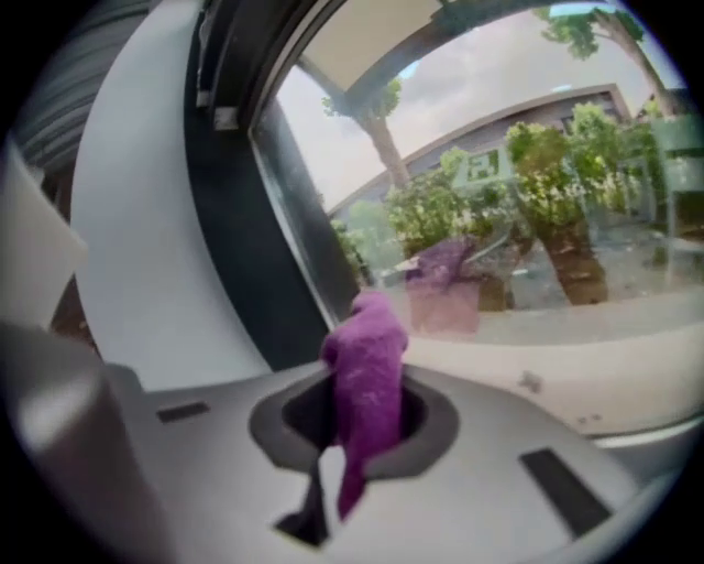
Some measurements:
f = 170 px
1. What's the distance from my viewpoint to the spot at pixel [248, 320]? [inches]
The depth of the spot at pixel [248, 320] is 9.1 inches.
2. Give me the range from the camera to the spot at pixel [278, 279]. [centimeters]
The z-distance from the camera to the spot at pixel [278, 279] is 24.2 centimeters.
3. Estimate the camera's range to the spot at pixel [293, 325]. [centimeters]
The spot at pixel [293, 325] sits 25.9 centimeters from the camera.
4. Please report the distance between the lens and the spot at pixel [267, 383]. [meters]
The camera is separated from the spot at pixel [267, 383] by 0.065 meters.
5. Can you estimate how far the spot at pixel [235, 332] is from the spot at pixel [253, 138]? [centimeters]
Straight-line distance, the spot at pixel [253, 138] to the spot at pixel [235, 332]: 32.6 centimeters.
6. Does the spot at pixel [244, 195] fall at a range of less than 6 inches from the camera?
no
